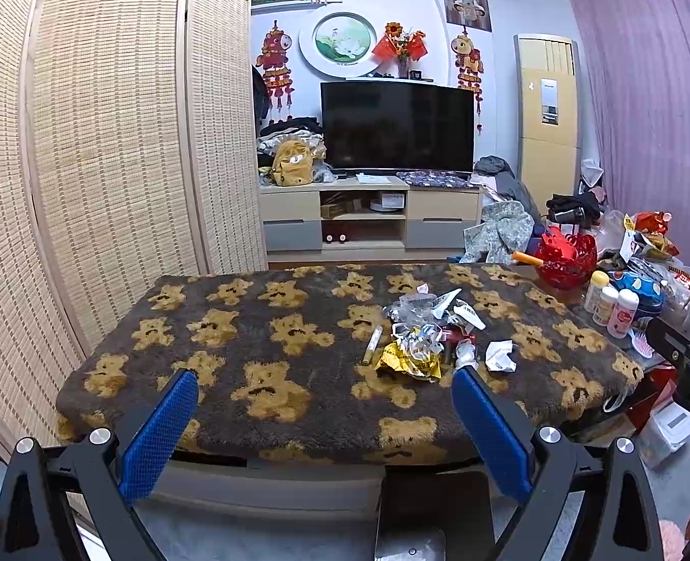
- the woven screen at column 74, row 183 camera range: 0.53 m.
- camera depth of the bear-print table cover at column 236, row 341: 0.56 m.
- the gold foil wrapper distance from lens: 0.45 m.
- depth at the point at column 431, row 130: 1.94 m.
